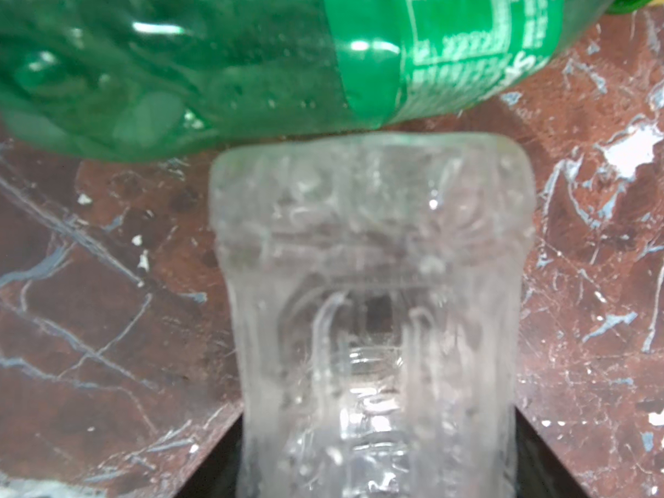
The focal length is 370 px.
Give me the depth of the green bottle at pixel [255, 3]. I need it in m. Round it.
The z-distance from the camera to the green bottle at pixel [255, 3] is 0.05 metres.
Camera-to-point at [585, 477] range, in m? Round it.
The depth at the point at [585, 477] is 0.14 metres.
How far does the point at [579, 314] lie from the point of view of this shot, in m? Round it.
The distance from the camera to the point at [579, 314] comes out to 0.12 metres.
